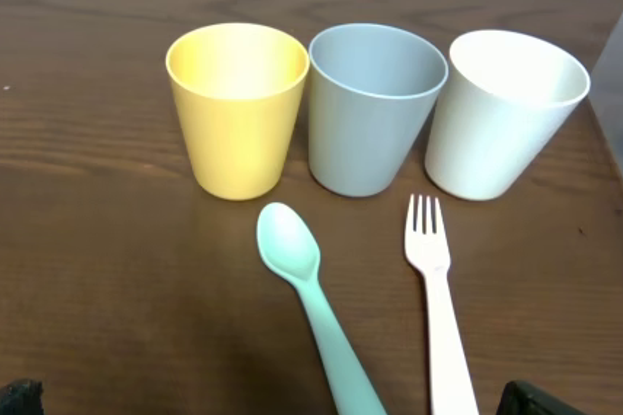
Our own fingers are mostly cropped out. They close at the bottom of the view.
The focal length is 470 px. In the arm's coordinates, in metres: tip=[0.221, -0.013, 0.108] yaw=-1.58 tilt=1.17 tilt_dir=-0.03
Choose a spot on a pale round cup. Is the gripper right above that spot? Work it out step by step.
Pale round cup: pixel (485, 134)
Going straight down, the gripper lands: below the picture
Error right in the picture: about 0.126 m
Error up in the picture: about 0.180 m
Picture right, in the arm's axes = (cos(yaw), sin(yaw)) = (cos(-1.58), sin(-1.58)) = (-0.009, -1.000)
Picture up, in the arm's axes = (-sin(yaw), cos(yaw)) = (1.000, -0.009)
Move = error right * picture right + error up * picture up = 0.126 * (-0.009, -1.000) + 0.180 * (1.000, -0.009) = (0.179, -0.128) m
Target = tip + move = (0.221, -0.013) + (0.179, -0.128) = (0.400, -0.141) m
Distance to move = sqrt(0.179^2 + (-0.128)^2) = 0.220 m
Lined up (within 0.02 m)? 0.220 >= 0.02, so no
